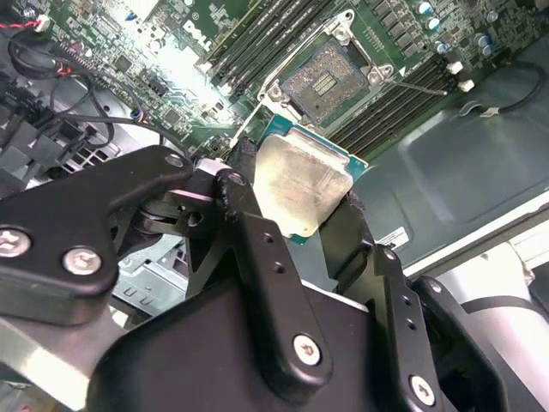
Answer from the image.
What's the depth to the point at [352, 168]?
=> Roughly 14.2cm.
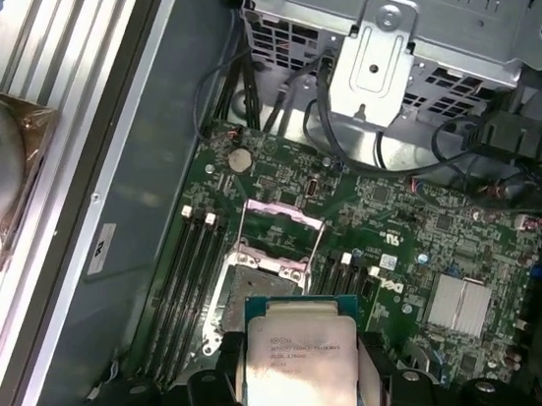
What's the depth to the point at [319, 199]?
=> Roughly 33.2cm.
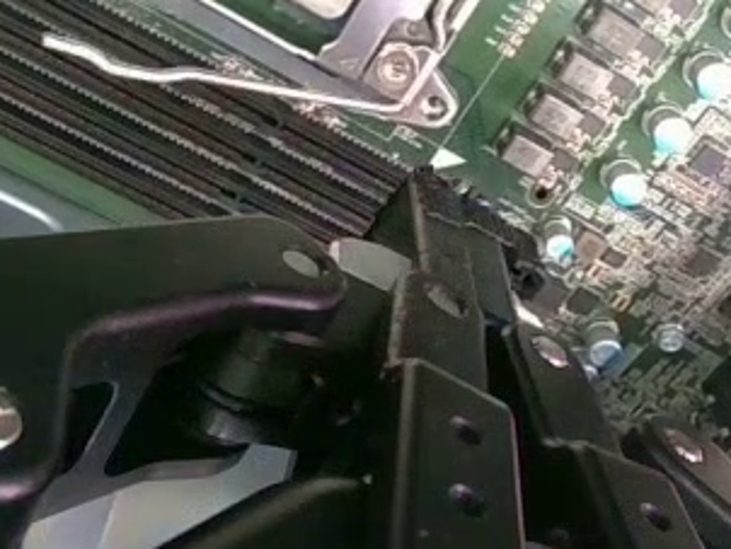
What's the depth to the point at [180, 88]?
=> Roughly 20.5cm.
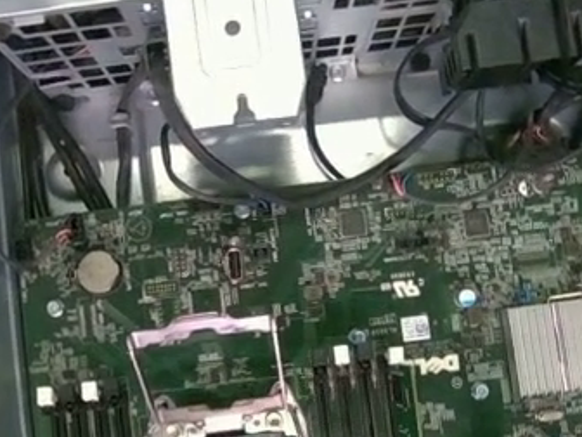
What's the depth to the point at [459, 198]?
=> Roughly 33.0cm.
